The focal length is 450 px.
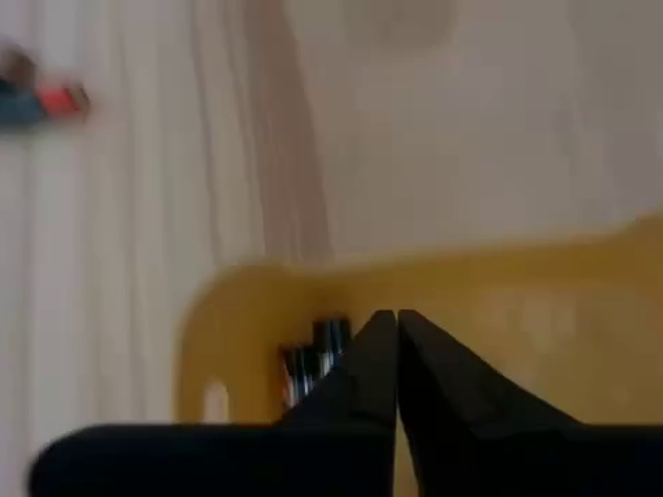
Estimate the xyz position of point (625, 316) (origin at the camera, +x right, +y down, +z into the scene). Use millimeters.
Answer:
(99, 23, 146)

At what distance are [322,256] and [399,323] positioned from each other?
0.289 feet

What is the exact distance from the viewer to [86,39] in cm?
23.4

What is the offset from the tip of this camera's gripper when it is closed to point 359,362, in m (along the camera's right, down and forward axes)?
(-0.010, -0.001, -0.034)

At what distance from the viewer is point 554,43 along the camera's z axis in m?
0.17

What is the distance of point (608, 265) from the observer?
0.492 feet

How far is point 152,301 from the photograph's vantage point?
0.642 feet

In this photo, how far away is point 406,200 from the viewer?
0.17 meters

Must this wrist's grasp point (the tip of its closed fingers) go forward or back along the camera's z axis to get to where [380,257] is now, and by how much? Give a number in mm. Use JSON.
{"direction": "forward", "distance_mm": 65}

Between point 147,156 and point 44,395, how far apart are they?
0.12 meters

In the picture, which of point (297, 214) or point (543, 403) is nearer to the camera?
point (543, 403)

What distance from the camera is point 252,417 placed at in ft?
0.49

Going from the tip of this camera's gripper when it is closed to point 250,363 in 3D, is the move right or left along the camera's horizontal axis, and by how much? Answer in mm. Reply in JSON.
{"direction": "left", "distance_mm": 42}

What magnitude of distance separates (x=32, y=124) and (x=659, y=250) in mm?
285

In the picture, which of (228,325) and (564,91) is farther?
(564,91)

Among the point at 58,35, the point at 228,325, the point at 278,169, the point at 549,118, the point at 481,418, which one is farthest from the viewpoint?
the point at 58,35

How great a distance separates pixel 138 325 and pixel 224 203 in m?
0.06

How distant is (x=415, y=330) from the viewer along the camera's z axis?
0.09m

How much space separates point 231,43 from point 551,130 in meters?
0.15

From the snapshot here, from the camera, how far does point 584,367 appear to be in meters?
0.15

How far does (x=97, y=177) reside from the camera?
21.5cm

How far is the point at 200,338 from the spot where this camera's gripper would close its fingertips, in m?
0.06

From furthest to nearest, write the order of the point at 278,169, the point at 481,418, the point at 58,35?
the point at 58,35 → the point at 278,169 → the point at 481,418

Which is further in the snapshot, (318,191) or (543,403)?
(318,191)

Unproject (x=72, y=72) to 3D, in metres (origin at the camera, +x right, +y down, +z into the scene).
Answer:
(-0.131, -0.089, 0.232)

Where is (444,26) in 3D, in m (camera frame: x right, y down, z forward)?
(0.047, -0.093, 0.185)
